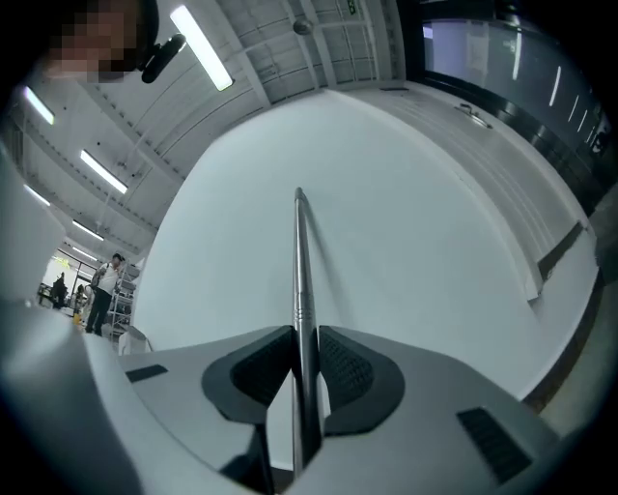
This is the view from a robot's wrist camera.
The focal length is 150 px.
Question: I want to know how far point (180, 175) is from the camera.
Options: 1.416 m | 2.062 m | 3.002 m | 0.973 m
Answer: 2.062 m

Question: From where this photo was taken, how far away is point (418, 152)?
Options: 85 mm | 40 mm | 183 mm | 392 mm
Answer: 392 mm

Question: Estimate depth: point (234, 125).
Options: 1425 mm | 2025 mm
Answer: 1425 mm

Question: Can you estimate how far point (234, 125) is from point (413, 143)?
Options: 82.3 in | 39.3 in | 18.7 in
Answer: 82.3 in

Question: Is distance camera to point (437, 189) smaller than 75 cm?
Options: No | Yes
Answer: Yes

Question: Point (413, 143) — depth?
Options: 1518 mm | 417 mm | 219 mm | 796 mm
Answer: 417 mm

